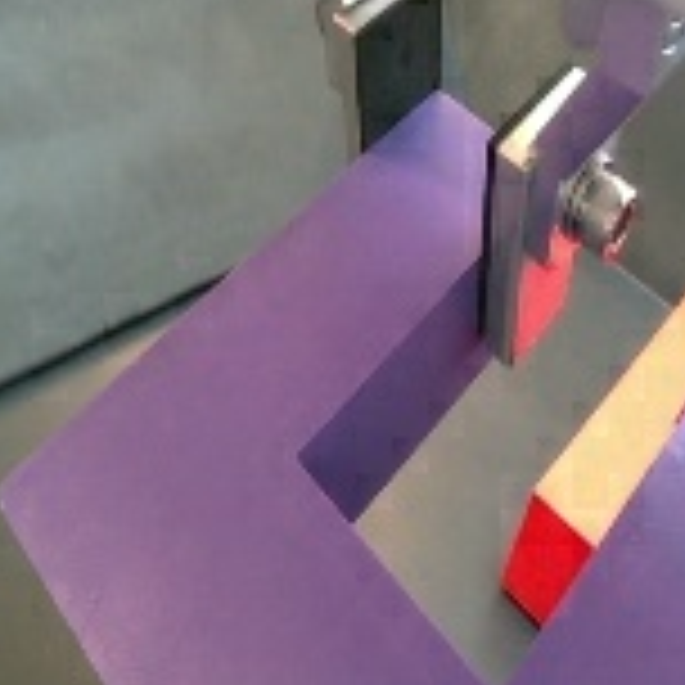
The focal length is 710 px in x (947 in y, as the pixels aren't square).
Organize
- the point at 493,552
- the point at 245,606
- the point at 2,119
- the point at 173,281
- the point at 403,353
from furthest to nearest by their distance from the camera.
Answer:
the point at 173,281
the point at 2,119
the point at 493,552
the point at 403,353
the point at 245,606

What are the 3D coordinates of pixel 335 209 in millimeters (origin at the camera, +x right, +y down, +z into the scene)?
(-1, -20, 143)

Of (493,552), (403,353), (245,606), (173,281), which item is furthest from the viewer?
(173,281)

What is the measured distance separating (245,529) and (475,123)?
0.268 feet

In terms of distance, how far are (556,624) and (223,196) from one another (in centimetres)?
38.0

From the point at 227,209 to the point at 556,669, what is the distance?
0.382 meters

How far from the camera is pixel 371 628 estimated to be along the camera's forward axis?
0.100 metres

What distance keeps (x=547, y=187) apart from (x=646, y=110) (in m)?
0.477

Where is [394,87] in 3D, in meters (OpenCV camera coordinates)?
(0.011, -0.039, 0.148)

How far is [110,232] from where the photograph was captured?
1.314ft

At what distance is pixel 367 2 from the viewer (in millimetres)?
137

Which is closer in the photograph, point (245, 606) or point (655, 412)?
point (245, 606)

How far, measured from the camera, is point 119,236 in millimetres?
403

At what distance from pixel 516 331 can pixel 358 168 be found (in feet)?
0.135

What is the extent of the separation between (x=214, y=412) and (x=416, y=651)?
0.153ft

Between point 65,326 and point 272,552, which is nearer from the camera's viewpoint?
point 272,552

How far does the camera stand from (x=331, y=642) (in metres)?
0.100

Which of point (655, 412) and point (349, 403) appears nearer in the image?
point (349, 403)

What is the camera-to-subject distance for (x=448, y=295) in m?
0.129

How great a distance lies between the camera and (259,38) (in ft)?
1.598

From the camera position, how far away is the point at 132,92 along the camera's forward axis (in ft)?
1.386

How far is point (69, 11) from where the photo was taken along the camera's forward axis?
40.8 centimetres

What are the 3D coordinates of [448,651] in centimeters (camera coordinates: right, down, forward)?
(1.5, 3.3, 9.7)
